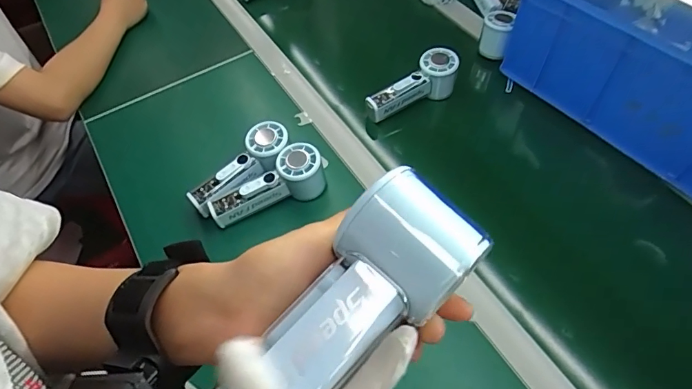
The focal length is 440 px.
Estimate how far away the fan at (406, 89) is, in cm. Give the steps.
Edge pixels: (373, 122), (458, 55)
Physical size ≈ 17.0 cm
Apparent size = √((458 − 373)² + (122 − 55)²) = 108 px
Depth = focal length × physical size ÷ apparent size = 440 × 17.0 ÷ 108 = 69.3 cm
